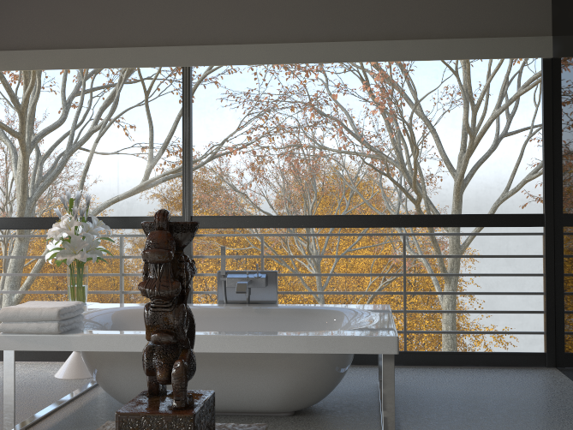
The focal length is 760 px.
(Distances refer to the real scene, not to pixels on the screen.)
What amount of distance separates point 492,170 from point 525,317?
142 centimetres

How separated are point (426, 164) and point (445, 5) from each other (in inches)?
83.4

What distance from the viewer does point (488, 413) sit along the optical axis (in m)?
4.10

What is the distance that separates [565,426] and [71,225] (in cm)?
330

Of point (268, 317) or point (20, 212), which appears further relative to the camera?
point (20, 212)

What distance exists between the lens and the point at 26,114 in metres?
18.0

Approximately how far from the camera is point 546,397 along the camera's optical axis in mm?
4460

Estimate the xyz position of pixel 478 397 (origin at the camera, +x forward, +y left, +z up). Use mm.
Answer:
(4474, -1131, -1072)

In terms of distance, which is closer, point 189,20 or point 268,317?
point 268,317

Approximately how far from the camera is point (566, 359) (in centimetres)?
502

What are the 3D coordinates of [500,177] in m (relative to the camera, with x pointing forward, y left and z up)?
(7.24, -2.05, 0.36)

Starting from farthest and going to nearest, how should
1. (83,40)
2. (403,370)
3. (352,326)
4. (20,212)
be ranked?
(20,212)
(83,40)
(403,370)
(352,326)

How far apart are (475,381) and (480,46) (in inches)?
91.3

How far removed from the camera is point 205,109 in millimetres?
7561

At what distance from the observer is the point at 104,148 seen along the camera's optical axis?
766cm

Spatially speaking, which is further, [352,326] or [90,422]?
[352,326]

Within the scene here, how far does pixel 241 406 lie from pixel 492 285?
3737 millimetres

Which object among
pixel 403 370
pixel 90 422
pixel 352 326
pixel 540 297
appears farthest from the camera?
pixel 540 297

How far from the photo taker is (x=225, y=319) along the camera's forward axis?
4.78 metres

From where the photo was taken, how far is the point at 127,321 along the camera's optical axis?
4.75 meters

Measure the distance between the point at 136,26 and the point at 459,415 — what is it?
356cm

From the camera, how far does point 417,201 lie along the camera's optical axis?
17.6m

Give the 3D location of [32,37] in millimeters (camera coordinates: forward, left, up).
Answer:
(5712, 1908, 1334)
